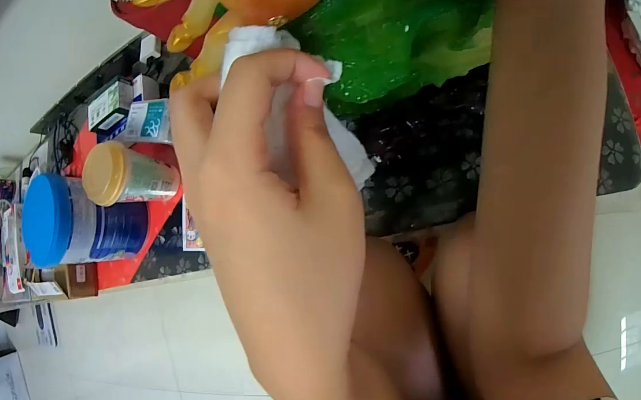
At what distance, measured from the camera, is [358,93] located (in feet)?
0.540

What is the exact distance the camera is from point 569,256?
16.1 centimetres

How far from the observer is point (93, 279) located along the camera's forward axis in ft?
1.798

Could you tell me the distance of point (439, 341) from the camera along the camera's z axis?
326mm

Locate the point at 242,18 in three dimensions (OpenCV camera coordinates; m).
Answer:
(-0.036, -0.084, 0.145)

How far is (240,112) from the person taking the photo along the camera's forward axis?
0.121 m

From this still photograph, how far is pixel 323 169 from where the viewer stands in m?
0.136

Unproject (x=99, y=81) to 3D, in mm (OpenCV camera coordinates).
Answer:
(-445, -255, 594)

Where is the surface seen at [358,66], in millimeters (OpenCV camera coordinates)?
(17, -64, 161)

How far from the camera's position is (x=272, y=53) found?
13.0 centimetres

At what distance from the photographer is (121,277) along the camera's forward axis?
548mm

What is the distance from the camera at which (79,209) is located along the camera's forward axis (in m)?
0.389
